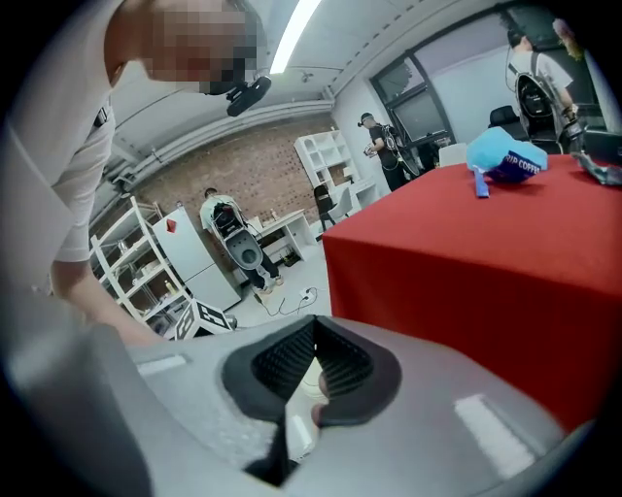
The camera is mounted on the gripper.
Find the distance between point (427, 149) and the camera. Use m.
1.95 m
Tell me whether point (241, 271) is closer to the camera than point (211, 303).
no
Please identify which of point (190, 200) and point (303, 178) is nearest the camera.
point (190, 200)
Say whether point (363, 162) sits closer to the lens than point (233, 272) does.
no
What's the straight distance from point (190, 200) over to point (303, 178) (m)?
2.02 m
